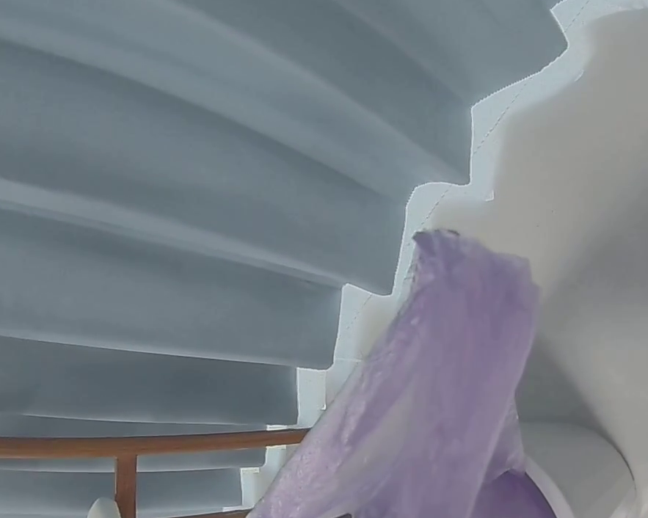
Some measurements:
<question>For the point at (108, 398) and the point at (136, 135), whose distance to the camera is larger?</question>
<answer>the point at (108, 398)</answer>
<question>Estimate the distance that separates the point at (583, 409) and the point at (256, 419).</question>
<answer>589mm</answer>
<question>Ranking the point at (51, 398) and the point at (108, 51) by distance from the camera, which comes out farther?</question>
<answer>the point at (51, 398)</answer>
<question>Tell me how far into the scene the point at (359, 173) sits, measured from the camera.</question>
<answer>559mm</answer>
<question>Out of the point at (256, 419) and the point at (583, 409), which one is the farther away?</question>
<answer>the point at (256, 419)</answer>
